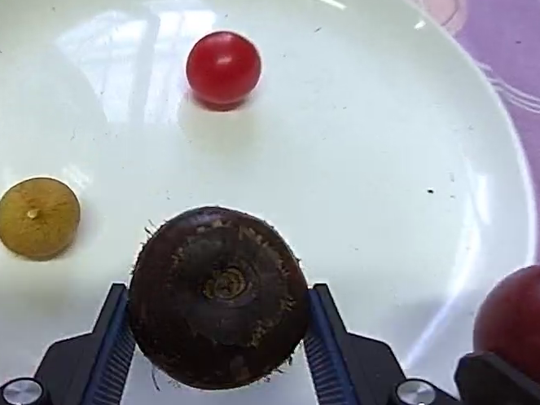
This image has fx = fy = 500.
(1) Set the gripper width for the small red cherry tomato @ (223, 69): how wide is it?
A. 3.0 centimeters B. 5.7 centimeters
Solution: A. 3.0 centimeters
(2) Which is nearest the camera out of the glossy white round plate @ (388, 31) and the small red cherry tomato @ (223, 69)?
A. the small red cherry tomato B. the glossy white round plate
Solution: A. the small red cherry tomato
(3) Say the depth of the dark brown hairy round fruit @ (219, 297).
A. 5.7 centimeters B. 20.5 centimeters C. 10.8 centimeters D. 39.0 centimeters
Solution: C. 10.8 centimeters
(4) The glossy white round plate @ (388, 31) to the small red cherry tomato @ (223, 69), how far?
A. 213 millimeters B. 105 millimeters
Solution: B. 105 millimeters
